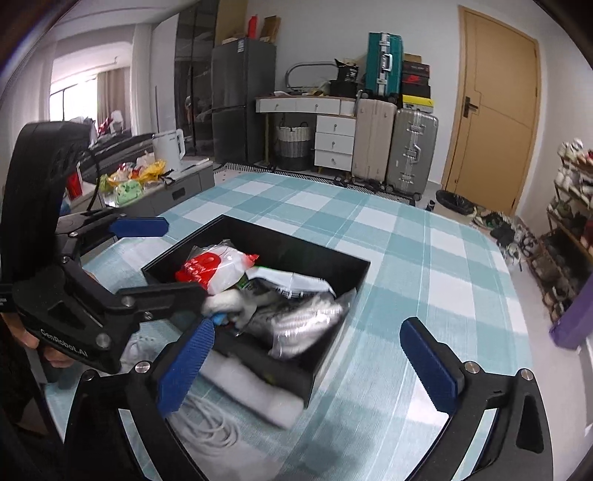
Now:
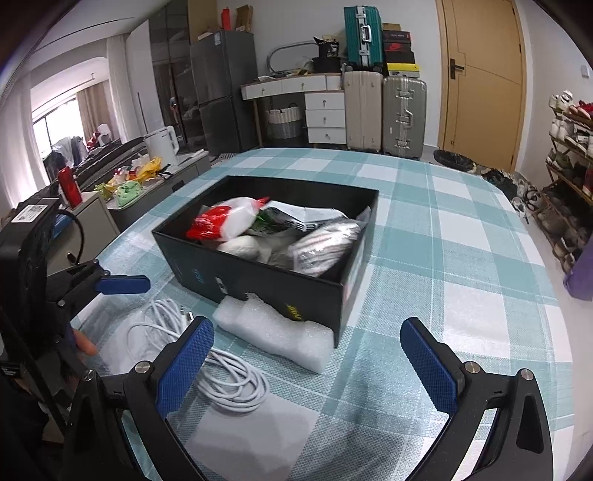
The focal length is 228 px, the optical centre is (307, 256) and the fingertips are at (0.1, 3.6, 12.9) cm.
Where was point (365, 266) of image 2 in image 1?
[345, 332]
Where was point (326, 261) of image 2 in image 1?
[304, 343]
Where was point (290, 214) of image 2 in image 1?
[277, 282]
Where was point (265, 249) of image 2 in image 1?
[250, 306]
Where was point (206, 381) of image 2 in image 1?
[183, 422]
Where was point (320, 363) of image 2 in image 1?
[289, 422]
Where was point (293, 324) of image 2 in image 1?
[268, 388]
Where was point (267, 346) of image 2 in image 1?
[241, 400]
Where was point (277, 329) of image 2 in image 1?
[252, 390]
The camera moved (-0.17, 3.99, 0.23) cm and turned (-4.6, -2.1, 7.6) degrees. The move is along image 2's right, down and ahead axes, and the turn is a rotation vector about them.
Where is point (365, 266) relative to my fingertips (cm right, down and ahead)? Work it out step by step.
In image 1: (345, 332)
Lens distortion: small
Without the rotation = (345, 332) rotated by (4.6, 2.1, -7.6) degrees = (361, 307)
Disparity in y = 307 - 266 = 41 px
Pixels from centre = 307 - 256 = 51 px
Depth = (focal length * move down - pixels from centre * move ahead) / disparity = (228 * 3.99 - 51 * 0.23) / 41 = (909.72 - 11.73) / 41 = 897.99 / 41 = 21.9 cm
Right of the camera = (x - centre x) * depth / focal length = (365 - 307) * 21.9 / 228 = 5.6 cm
Down from the camera = (y - centre y) * depth / focal length = (266 - 256) * 21.9 / 228 = 1.0 cm
From the fingertips = (right, down, depth) - fingertips = (5.6, 1.0, 21.9) - (0.1, 3.6, 12.9) = (5.5, -2.6, 9.0) cm
Between the fingers? no
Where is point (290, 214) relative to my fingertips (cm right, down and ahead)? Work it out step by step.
In image 1: (277, 282)
Lens distortion: small
Without the rotation = (277, 282) rotated by (4.6, 2.1, -7.6) degrees = (288, 267)
Disparity in y = 267 - 214 = 53 px
Pixels from centre = 267 - 256 = 11 px
Depth = (focal length * move down - pixels from centre * move ahead) / disparity = (228 * 3.99 - 11 * 0.23) / 53 = (909.72 - 2.53) / 53 = 907.19 / 53 = 17.1 cm
Right of the camera = (x - centre x) * depth / focal length = (290 - 307) * 17.1 / 228 = -1.3 cm
Down from the camera = (y - centre y) * depth / focal length = (214 - 256) * 17.1 / 228 = -3.2 cm
From the fingertips = (right, down, depth) - fingertips = (-1.3, -3.2, 17.1) - (0.1, 3.6, 12.9) = (-1.4, -6.8, 4.2) cm
Between the fingers? no
